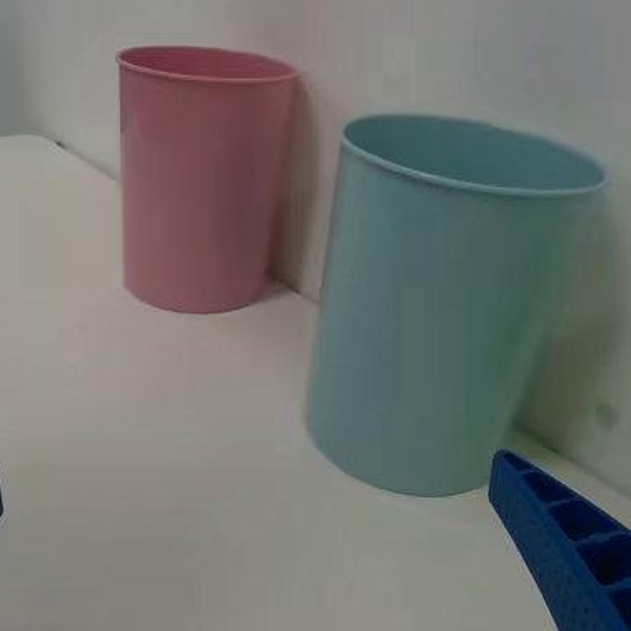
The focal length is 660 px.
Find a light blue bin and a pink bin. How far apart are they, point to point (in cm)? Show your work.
Light blue bin: at (441, 321), depth ≈ 38.0 cm
Pink bin: at (199, 187), depth ≈ 57.6 cm
Difference in the image plane ≈ 18.7 cm
Depth difference = 57.6 - 38.0 = 19.6 cm
Total distance = sqrt(difference in the image plane^2 + depth difference^2) = sqrt(18.7^2 + 19.6^2) = 27.1 cm
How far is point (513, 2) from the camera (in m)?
0.442
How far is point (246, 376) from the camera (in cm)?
55.5
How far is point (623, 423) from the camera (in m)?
0.458
